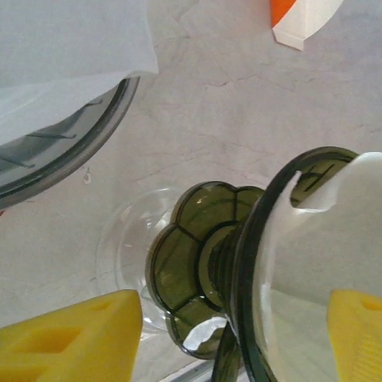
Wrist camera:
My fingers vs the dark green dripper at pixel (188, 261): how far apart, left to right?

2.2 cm left

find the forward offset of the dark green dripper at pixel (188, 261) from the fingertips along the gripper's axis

roughly 6.2 cm

